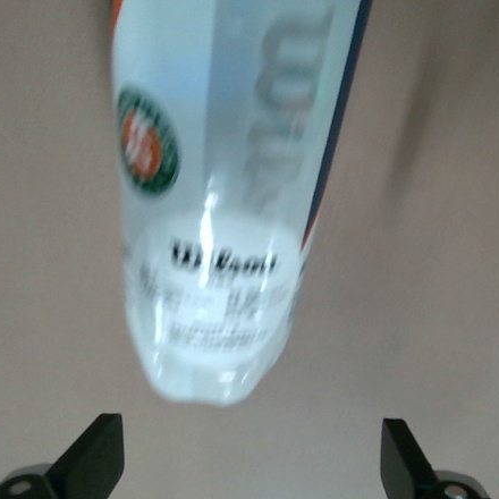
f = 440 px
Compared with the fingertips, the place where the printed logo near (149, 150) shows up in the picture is higher.
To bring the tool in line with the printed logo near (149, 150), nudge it left.
